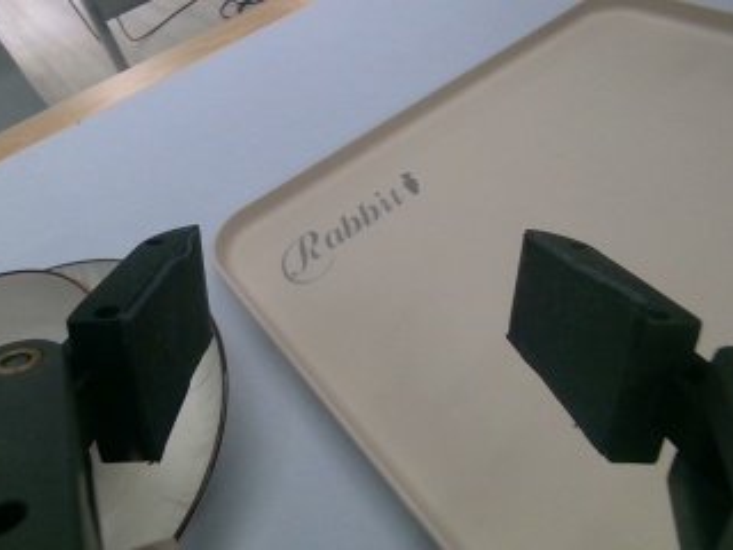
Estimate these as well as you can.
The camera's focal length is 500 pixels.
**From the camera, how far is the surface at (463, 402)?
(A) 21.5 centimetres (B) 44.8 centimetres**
(A)

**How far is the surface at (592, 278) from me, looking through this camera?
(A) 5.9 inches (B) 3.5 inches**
(B)

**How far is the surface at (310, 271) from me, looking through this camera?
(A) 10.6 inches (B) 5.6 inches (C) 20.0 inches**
(A)

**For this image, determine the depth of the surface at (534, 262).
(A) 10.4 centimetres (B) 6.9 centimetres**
(A)

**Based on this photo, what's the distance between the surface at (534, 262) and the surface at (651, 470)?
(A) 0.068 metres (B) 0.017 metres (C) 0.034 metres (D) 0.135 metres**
(D)

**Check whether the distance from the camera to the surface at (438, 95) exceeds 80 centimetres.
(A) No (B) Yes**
(A)

